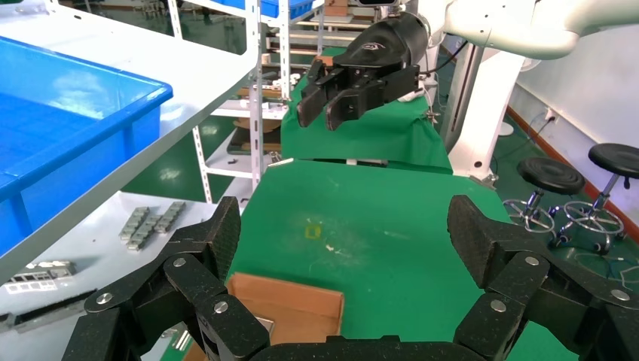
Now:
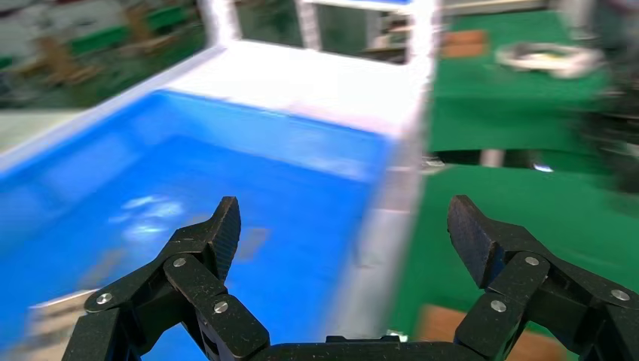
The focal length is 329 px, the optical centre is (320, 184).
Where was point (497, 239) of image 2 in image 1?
on the gripper
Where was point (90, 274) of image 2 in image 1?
out of view
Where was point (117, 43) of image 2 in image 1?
out of view
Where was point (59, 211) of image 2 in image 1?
out of view
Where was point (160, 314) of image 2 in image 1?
on the gripper
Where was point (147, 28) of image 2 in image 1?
out of view
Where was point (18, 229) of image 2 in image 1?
out of view
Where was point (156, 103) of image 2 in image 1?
out of view
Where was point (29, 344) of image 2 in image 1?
out of view
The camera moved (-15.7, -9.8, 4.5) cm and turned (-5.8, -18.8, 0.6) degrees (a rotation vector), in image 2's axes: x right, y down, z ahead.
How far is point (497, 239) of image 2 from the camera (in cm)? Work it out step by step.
In image 1: it moves with the camera, so can't triangulate
Depth by eye ≈ 11.8 cm
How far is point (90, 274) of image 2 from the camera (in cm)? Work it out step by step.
In image 1: out of view, so can't triangulate
Depth by eye ≈ 30.5 cm
